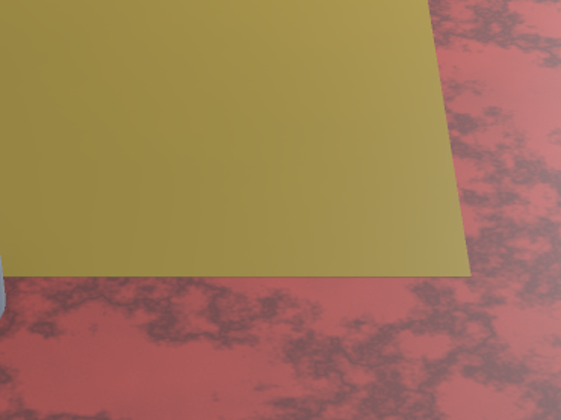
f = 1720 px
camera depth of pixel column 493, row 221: 677mm
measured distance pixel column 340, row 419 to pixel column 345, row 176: 143mm
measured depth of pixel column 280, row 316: 629mm
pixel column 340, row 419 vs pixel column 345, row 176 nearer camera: pixel column 340, row 419
